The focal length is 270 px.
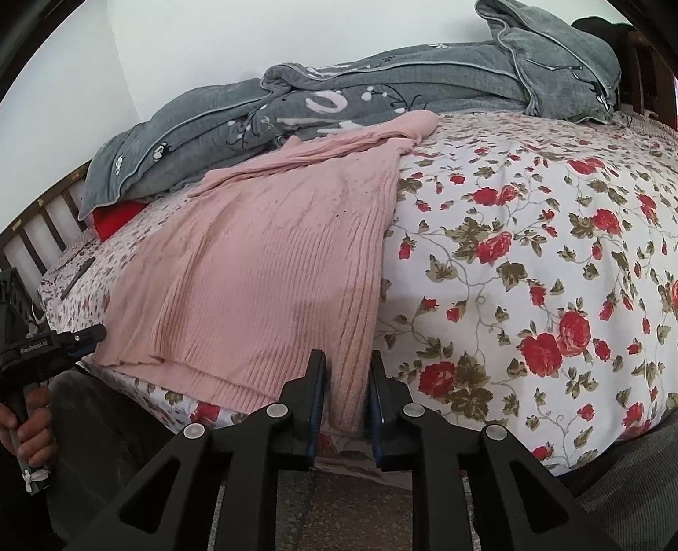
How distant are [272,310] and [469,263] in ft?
0.35

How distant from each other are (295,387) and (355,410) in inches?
0.94

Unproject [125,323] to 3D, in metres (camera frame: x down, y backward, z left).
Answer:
(0.043, -0.202, 0.210)

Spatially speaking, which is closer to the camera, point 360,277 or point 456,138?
point 360,277

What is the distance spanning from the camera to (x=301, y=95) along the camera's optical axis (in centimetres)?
54.3

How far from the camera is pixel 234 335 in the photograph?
147mm

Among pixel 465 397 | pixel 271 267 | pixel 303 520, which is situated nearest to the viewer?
pixel 465 397

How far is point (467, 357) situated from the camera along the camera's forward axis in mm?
108

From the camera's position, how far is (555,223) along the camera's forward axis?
0.12 meters

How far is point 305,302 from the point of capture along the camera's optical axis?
0.14 meters

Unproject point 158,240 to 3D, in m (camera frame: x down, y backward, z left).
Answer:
(-0.044, -0.266, 0.212)

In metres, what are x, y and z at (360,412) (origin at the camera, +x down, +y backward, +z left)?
(0.050, -0.091, -0.008)

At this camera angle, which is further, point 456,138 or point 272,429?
point 456,138

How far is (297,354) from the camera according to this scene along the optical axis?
4.88 inches

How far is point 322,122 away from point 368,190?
0.48m

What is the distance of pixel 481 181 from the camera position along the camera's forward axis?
157 mm

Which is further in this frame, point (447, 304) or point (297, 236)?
point (297, 236)

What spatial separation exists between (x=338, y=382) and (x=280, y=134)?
67.0 centimetres

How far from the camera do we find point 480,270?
0.404 ft

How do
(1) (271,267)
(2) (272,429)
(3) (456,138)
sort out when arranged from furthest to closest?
(3) (456,138), (1) (271,267), (2) (272,429)

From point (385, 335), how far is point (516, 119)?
51.9cm

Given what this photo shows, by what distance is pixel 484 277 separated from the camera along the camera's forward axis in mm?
121

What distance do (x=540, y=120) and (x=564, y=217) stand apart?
0.45 meters
